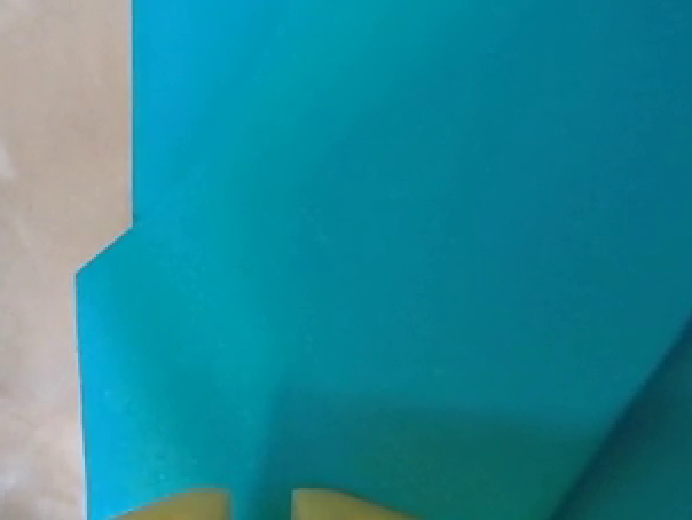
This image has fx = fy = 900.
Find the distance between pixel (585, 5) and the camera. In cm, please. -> 6.2
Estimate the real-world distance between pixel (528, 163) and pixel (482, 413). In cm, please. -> 2.1
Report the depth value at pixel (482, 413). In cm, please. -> 7.6
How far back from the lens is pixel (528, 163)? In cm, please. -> 6.8
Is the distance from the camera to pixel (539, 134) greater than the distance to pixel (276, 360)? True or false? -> False
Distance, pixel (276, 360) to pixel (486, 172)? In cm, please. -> 3.1
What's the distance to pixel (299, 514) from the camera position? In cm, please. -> 8.7
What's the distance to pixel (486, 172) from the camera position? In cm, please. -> 7.0
